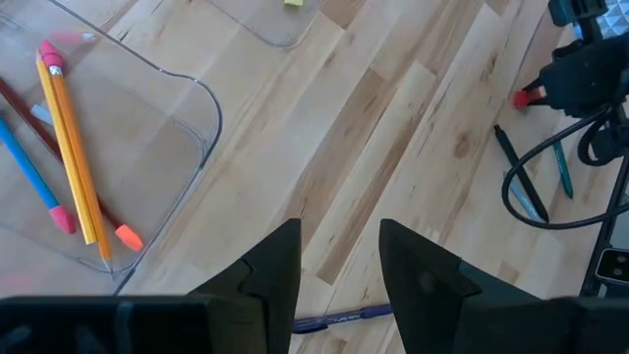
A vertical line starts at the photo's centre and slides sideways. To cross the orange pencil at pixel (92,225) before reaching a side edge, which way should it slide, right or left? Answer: left
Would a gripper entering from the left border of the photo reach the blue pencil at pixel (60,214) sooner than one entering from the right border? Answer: yes
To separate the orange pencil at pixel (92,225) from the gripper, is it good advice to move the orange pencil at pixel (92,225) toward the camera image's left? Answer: yes
